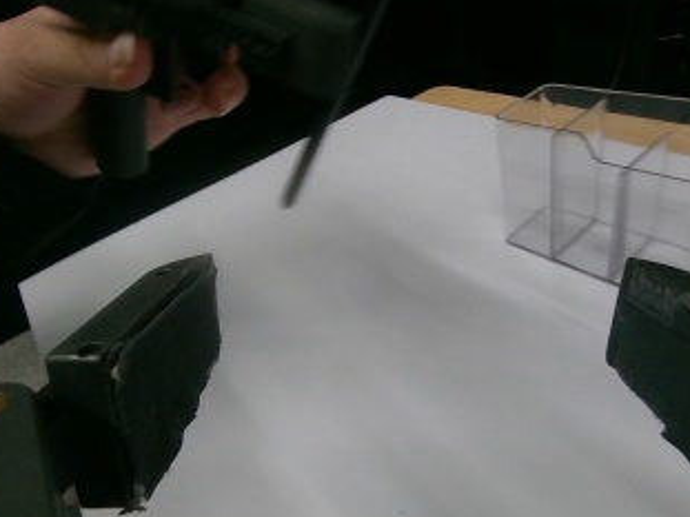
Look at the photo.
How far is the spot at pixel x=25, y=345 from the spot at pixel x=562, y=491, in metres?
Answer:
1.667m
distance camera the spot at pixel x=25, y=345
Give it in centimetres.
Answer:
148.8cm
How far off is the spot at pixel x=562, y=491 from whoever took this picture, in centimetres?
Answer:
21.3cm
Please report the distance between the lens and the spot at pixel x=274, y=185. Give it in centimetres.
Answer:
53.6cm
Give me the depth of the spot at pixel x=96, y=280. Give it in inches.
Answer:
18.6in
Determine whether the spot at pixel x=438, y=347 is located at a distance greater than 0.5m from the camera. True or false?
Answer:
false
